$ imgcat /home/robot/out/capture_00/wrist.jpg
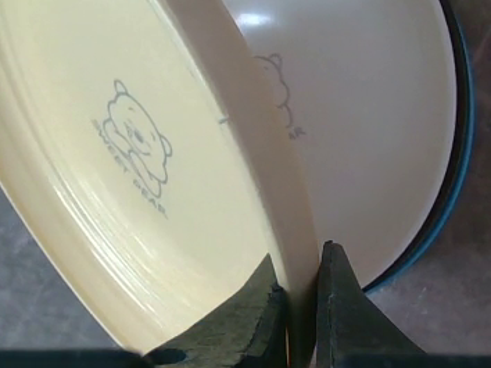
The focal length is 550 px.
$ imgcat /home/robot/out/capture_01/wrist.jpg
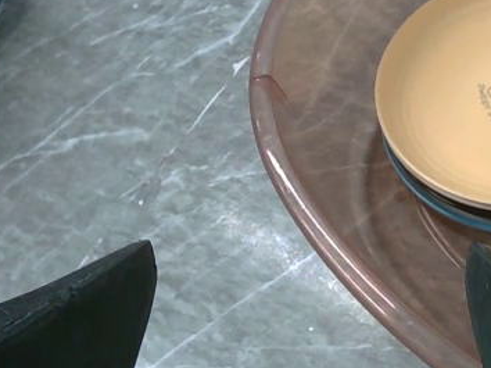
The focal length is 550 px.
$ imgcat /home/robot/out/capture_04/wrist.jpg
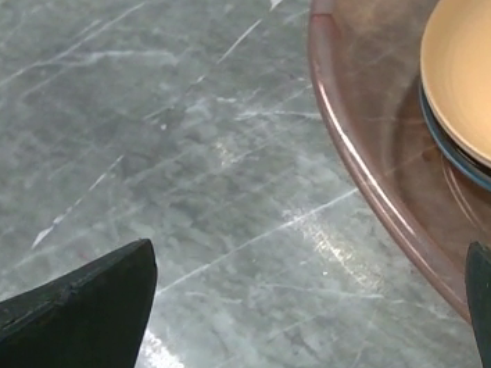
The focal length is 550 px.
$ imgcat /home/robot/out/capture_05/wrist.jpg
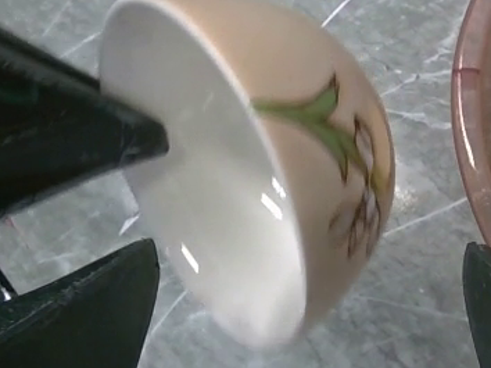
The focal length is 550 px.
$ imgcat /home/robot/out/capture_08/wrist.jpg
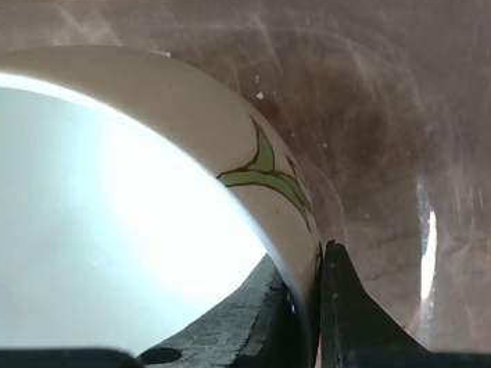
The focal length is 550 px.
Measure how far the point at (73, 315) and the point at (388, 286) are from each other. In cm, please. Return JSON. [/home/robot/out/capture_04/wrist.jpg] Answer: {"estimate_cm": 31.2}
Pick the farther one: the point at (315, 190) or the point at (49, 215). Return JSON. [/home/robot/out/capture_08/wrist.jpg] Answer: {"estimate": "point at (315, 190)"}
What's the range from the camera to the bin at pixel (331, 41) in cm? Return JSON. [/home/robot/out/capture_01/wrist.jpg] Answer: {"estimate_cm": 51.3}
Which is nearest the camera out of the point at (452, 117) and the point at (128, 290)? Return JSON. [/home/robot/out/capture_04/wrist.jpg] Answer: {"estimate": "point at (128, 290)"}
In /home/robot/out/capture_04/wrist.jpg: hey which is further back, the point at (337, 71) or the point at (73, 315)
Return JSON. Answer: {"estimate": "point at (337, 71)"}
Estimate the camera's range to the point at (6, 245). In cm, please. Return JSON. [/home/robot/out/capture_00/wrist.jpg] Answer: {"estimate_cm": 44.6}
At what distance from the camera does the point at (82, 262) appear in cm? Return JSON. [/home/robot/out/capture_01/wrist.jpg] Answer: {"estimate_cm": 50.7}
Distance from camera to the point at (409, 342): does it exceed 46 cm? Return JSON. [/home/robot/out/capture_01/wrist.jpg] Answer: {"estimate": false}
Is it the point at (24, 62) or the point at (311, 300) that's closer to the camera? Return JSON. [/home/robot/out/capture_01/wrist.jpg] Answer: {"estimate": "point at (311, 300)"}
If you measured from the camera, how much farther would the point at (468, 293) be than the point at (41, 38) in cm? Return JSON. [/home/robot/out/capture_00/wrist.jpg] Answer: {"estimate_cm": 5.2}
